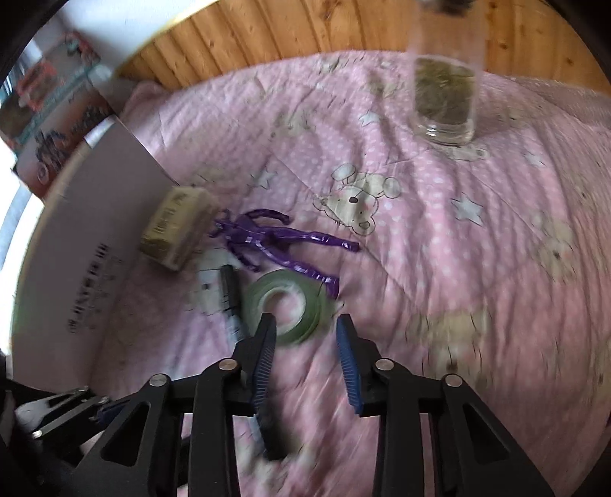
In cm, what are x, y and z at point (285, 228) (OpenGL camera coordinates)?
(-1.4, 2.1, -16.0)

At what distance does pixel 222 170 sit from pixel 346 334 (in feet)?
0.68

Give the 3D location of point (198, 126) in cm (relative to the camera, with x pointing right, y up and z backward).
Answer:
(-17.1, 21.2, -30.5)

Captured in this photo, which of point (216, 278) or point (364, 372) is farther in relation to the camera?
point (216, 278)

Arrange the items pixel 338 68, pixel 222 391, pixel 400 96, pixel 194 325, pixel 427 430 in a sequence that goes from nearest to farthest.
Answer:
pixel 222 391 < pixel 427 430 < pixel 194 325 < pixel 400 96 < pixel 338 68

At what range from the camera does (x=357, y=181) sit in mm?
170

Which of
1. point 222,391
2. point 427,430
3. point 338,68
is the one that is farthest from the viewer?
point 338,68

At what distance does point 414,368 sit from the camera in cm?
10.8

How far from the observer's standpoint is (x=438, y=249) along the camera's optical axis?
0.430 ft

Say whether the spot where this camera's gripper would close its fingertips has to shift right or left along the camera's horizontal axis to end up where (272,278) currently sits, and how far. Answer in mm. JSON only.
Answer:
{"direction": "left", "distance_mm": 22}

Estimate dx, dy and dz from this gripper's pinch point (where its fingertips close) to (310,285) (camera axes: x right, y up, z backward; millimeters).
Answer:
(2, 21, -11)

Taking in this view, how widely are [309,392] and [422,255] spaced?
0.10 m

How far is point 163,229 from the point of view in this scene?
175mm

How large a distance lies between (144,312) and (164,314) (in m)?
0.03

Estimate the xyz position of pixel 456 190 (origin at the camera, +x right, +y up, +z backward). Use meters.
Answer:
(0.112, 0.050, -0.143)

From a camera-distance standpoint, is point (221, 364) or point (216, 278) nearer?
point (221, 364)

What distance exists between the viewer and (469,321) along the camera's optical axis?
10.8 centimetres

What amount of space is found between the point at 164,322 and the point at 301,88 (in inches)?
12.94

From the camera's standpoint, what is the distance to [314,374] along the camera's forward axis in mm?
122

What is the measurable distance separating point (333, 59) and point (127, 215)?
0.40 m

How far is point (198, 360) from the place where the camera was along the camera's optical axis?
5.66 inches

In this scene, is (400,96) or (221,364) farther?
(400,96)

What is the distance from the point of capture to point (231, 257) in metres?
0.17

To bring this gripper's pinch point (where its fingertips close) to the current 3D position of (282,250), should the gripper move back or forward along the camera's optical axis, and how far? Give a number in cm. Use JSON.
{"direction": "forward", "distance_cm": 2.9}

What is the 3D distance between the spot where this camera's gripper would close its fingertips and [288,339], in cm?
1.6

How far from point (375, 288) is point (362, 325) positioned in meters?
0.02

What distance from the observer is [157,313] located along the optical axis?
0.17m
